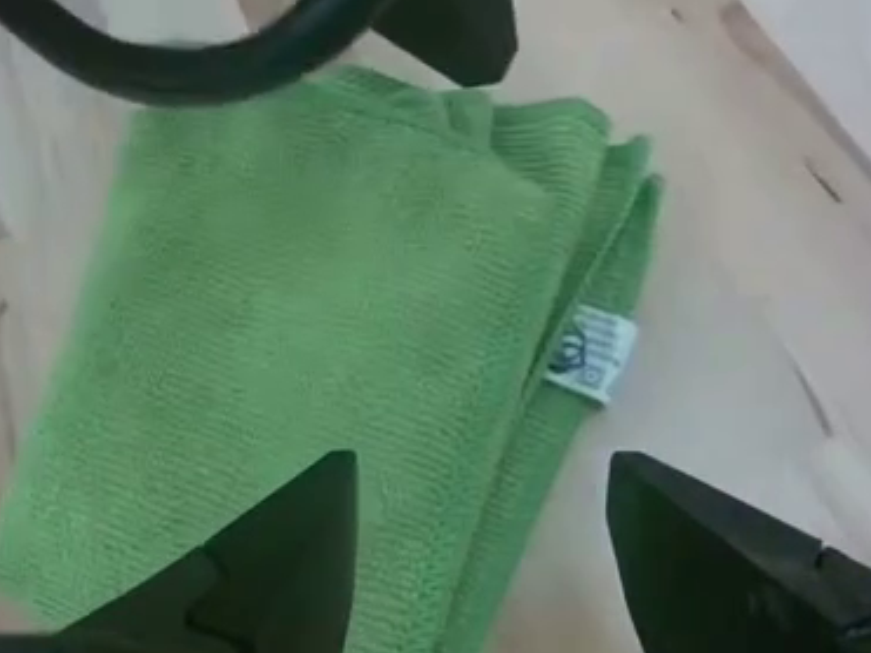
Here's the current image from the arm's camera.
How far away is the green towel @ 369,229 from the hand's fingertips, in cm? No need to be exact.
~8cm.
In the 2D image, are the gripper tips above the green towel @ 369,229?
No.
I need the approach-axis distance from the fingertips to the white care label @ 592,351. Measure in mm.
~73mm.
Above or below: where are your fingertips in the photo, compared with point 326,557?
Above.
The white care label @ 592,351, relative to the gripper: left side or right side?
Right.
